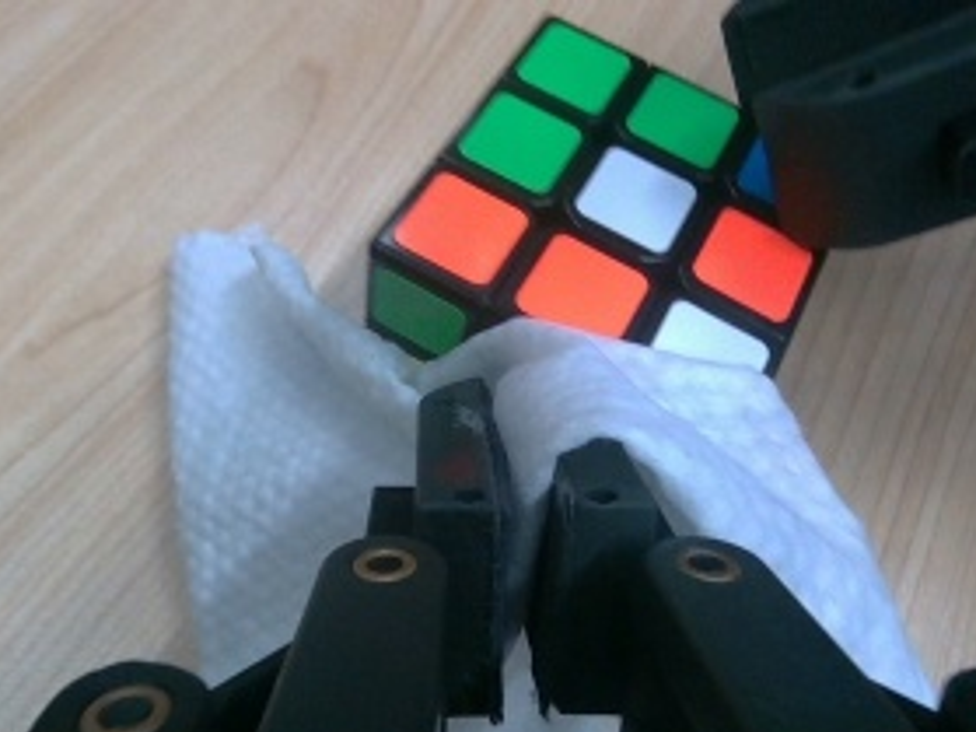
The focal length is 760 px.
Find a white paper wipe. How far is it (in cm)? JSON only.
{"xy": [292, 394], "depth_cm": 12.7}
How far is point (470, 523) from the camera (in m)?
0.067
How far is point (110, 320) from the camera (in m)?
0.156
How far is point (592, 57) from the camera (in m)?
0.118
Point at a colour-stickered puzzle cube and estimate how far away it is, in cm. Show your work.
Position in the image: (582, 218)
Edges: (438, 161), (788, 337)
Size in the image = √((788 - 438)² + (337 - 161)²) = 392 px
Physical size ≈ 5.4 cm
Distance from the camera = focal length · physical size / size in the image = 760 · 5.4 / 392 = 10.5 cm
